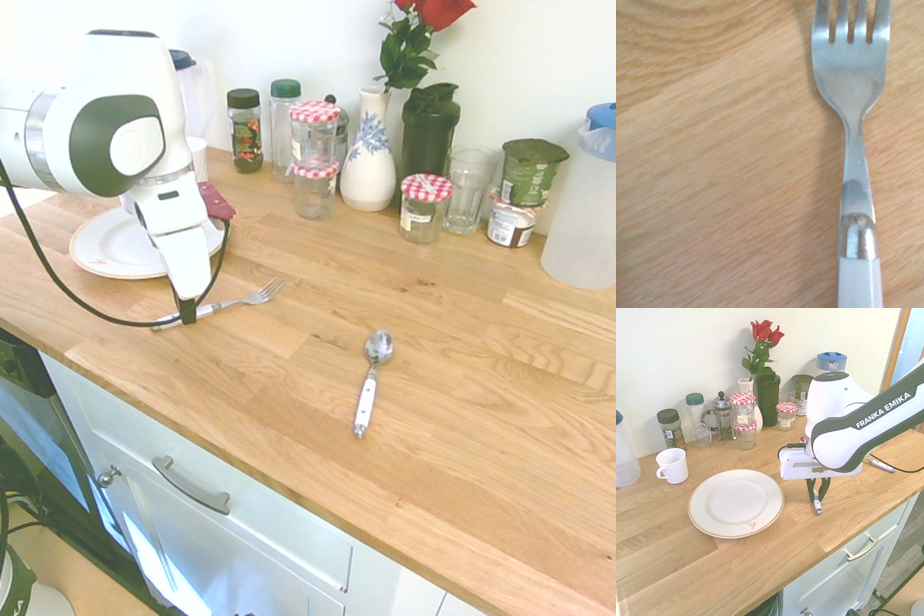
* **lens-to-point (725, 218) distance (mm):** 146
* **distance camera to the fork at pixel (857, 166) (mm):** 144
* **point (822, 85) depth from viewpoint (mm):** 148
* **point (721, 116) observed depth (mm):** 148
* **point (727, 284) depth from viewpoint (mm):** 144
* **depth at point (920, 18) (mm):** 154
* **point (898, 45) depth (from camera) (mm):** 153
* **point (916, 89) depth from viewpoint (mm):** 152
